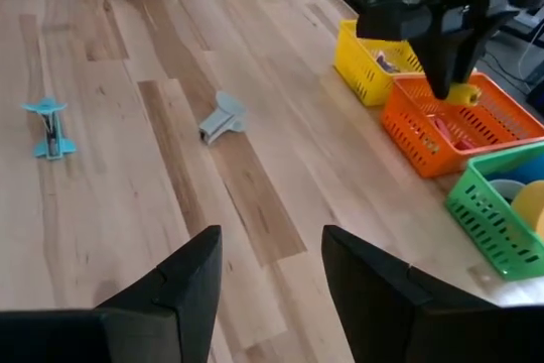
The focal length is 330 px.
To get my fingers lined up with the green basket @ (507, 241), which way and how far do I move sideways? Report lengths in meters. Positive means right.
0.213
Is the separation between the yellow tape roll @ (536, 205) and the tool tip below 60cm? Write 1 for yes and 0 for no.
1
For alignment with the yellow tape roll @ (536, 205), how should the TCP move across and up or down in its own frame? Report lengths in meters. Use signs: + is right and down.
0.219, 0.053
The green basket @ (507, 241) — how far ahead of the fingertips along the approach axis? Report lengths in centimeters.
14.6
